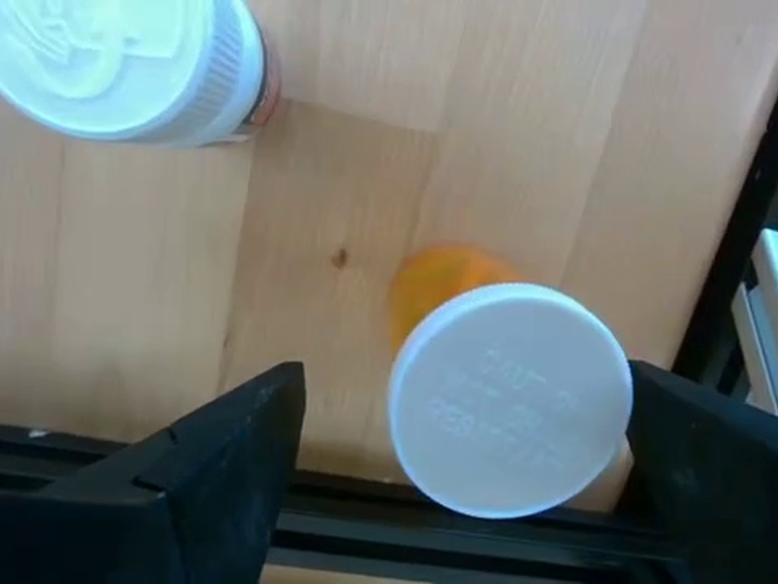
(1) How far does the upright orange bottle sit to either side of the jaws in cm?
Solution: 0.8 right
(2) What's the camera depth reading for the upright orange bottle in cm? Leave out the unit.
Solution: 9.2
